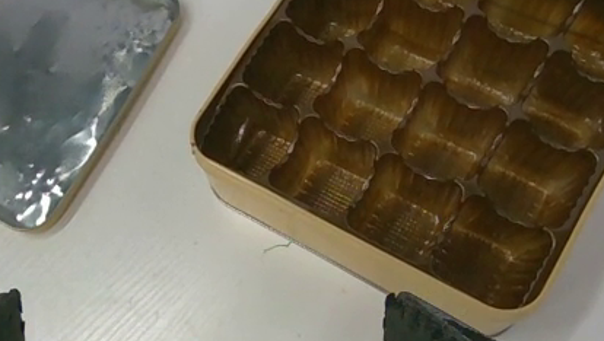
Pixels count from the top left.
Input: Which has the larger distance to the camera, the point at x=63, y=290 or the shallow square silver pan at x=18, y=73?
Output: The shallow square silver pan at x=18, y=73
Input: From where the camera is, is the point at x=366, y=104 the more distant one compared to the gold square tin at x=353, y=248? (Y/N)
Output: Y
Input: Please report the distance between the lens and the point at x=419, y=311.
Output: Roughly 12.9 cm
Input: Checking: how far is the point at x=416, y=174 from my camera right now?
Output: Roughly 31.4 cm
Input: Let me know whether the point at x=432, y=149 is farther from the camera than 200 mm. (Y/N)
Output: Y
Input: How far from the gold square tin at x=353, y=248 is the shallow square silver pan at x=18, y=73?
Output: Roughly 25.9 cm
